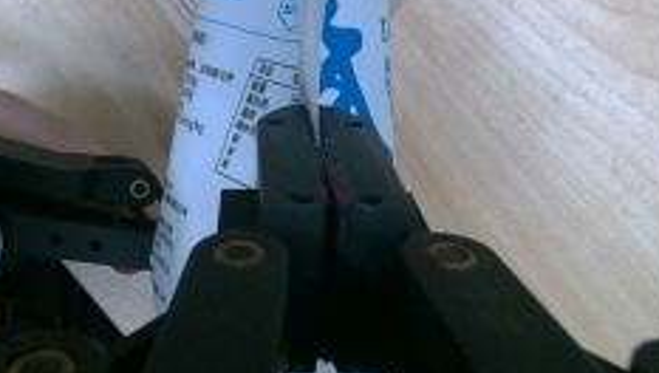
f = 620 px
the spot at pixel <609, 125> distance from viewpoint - 28.2 cm
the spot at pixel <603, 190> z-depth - 28.6 cm
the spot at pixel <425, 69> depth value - 27.1 cm
